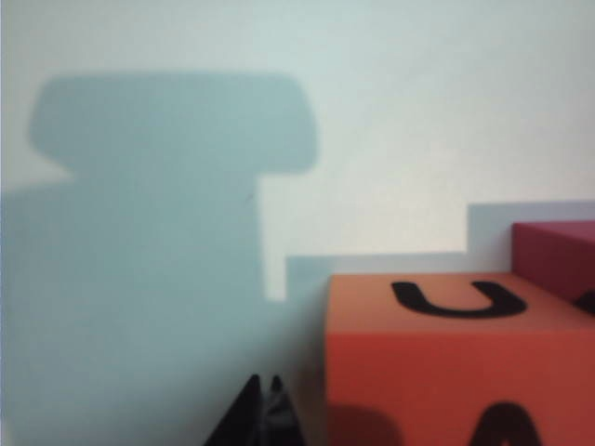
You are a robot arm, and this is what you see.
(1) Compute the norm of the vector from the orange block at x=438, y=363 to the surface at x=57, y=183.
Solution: 12.0 cm
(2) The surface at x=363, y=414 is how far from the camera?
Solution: 7.3 cm
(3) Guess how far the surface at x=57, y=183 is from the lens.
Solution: 13.0 cm
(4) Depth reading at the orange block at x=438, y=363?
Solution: 7.2 cm
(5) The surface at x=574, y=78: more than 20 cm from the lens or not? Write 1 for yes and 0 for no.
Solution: 0
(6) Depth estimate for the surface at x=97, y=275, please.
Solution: 13.2 cm
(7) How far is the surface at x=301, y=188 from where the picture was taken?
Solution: 12.4 cm
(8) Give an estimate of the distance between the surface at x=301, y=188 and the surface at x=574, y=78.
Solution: 8.0 cm
